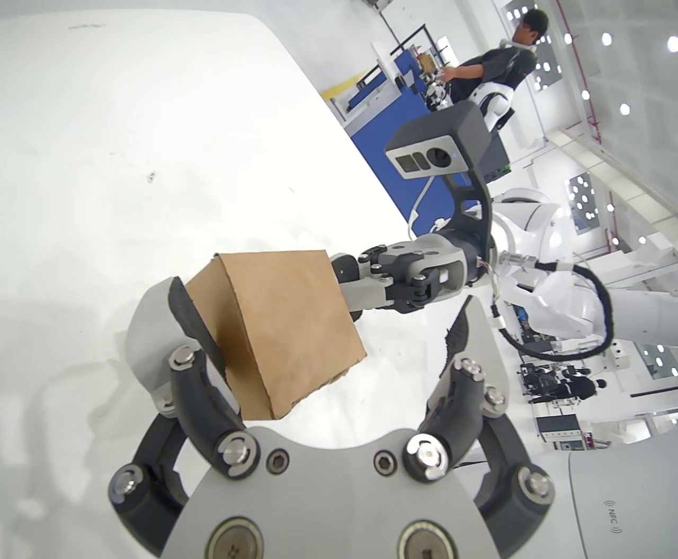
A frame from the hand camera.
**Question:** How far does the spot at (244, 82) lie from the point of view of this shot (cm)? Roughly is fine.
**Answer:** 31

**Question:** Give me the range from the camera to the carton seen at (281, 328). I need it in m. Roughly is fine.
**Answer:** 0.12

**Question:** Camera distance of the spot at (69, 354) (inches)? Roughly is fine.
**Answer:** 5

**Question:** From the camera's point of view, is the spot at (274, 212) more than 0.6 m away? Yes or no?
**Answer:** no

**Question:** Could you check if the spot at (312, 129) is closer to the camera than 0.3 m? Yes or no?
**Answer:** no

